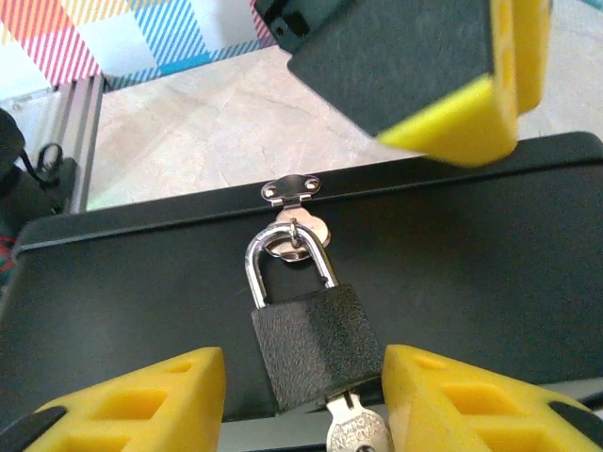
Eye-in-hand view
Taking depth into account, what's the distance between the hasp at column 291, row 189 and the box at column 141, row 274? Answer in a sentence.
A string stretched from the hasp at column 291, row 189 to the box at column 141, row 274 would measure 6.1cm.

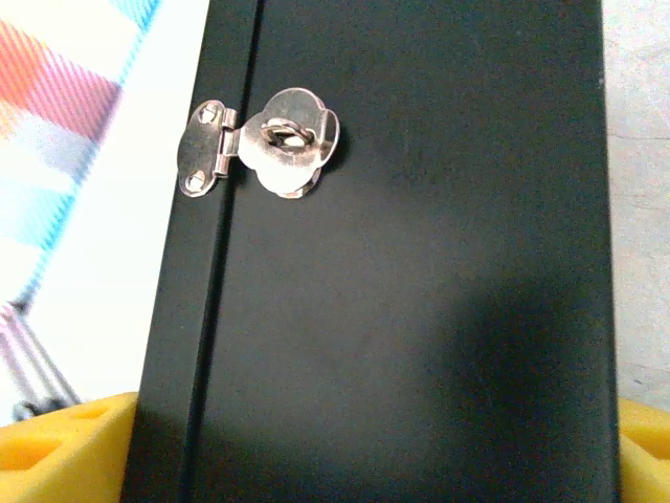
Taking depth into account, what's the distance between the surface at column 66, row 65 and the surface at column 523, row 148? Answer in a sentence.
A string stretched from the surface at column 66, row 65 to the surface at column 523, row 148 would measure 64.7cm.

